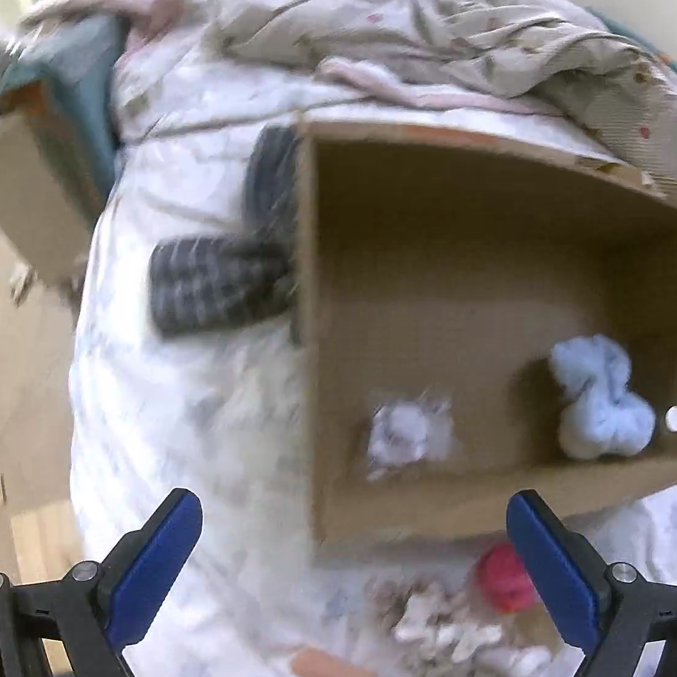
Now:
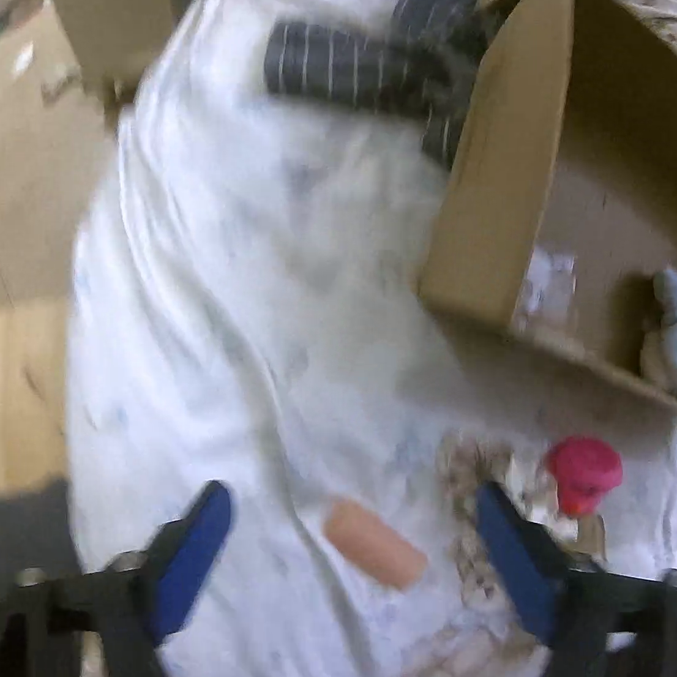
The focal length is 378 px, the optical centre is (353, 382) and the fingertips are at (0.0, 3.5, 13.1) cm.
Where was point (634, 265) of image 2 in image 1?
[523, 356]
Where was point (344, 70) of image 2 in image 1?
[210, 295]
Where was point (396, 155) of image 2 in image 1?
[272, 359]
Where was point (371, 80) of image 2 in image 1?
[233, 297]
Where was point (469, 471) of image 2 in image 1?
[392, 608]
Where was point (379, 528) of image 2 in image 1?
[333, 661]
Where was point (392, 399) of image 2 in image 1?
[314, 570]
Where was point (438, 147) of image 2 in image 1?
[297, 338]
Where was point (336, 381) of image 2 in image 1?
[269, 567]
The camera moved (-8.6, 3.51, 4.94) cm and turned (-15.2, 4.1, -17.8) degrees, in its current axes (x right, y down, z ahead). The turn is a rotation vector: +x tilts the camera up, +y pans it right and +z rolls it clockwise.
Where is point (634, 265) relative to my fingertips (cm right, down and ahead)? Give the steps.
Match in image 1: (523, 356)
Lens distortion: too large to triangulate
Depth by eye ≈ 20.8 cm
Right of the camera ≈ 20.3 cm
Down from the camera ≈ -8.5 cm
Offset = (right, down, depth) - fingertips = (20.3, -8.5, 20.8) - (0.0, 3.5, 13.1) = (20.3, -12.0, 7.7) cm
Would the fingertips close on that exact spot? no
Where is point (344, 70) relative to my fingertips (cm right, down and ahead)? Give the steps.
Match in image 1: (210, 295)
Lens distortion: too large to triangulate
Depth by eye ≈ 17.9 cm
Right of the camera ≈ -0.6 cm
Down from the camera ≈ -19.8 cm
Offset = (right, down, depth) - fingertips = (-0.6, -19.8, 17.9) - (0.0, 3.5, 13.1) = (-0.6, -23.3, 4.8) cm
Would the fingertips close on that exact spot? no
